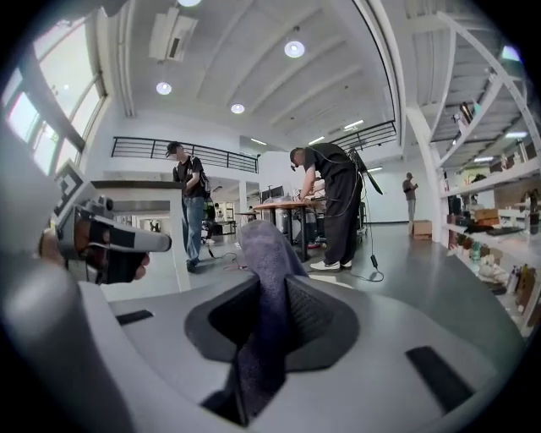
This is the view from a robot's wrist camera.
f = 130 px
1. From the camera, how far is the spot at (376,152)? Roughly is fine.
The spot at (376,152) sits about 348 cm away.
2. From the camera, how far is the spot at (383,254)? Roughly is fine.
The spot at (383,254) sits about 134 cm away.
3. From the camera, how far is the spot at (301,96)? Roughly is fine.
The spot at (301,96) sits about 434 cm away.
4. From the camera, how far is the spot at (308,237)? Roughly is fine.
The spot at (308,237) sits about 219 cm away.
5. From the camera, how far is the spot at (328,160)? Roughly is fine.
The spot at (328,160) sits about 111 cm away.
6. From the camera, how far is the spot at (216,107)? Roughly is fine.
The spot at (216,107) sits about 477 cm away.
